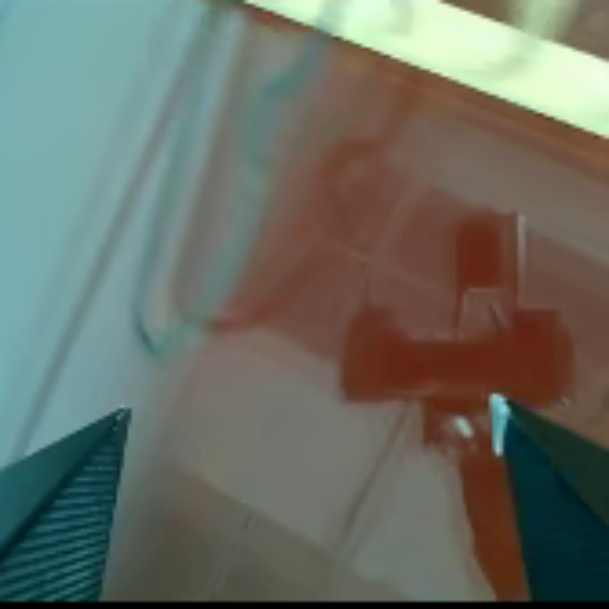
[INFO] the point at (340, 220) depth from viewpoint: 0.294m
[INFO] the point at (362, 38) camera range: 0.289m
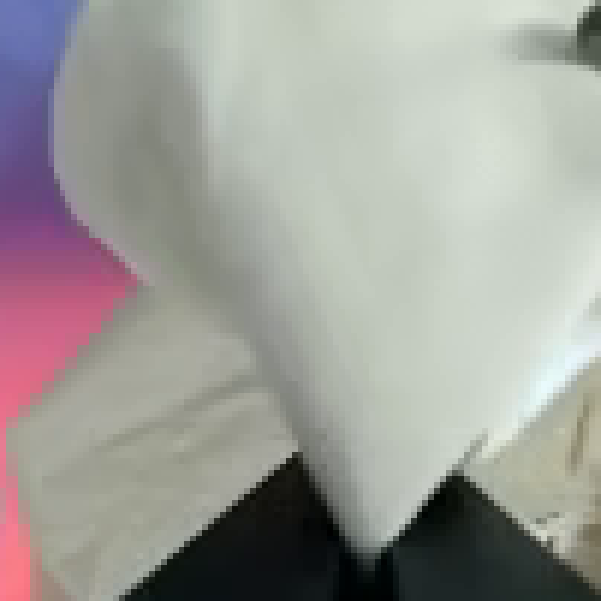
[INFO] the point at (2, 68) depth from viewpoint: 0.261m
[INFO] the point at (32, 217) camera range: 0.275m
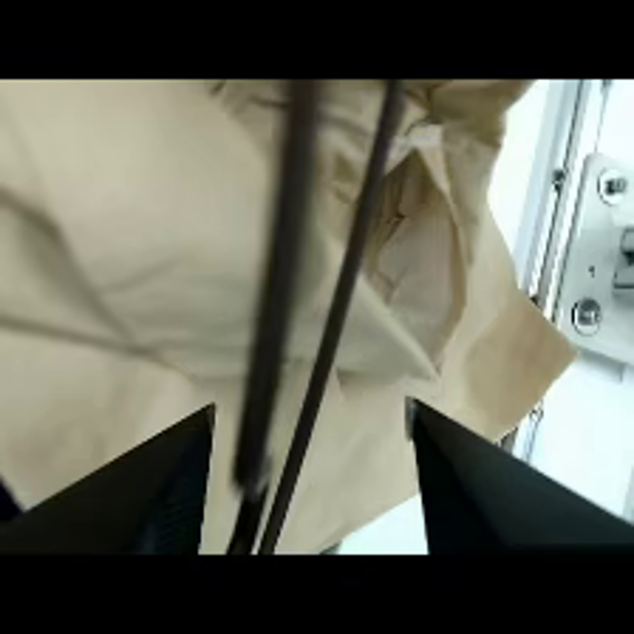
[INFO] the point at (174, 386) depth from viewpoint: 0.193m
[INFO] the point at (261, 261) camera range: 0.163m
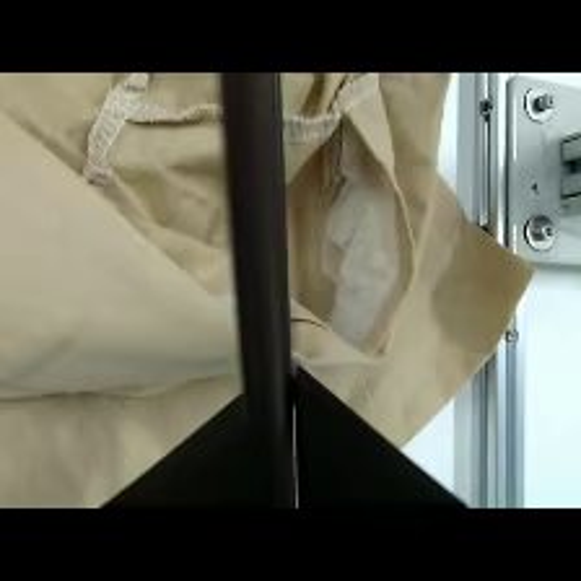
[INFO] the point at (561, 411) depth from viewpoint: 0.348m
[INFO] the point at (455, 374) camera range: 0.312m
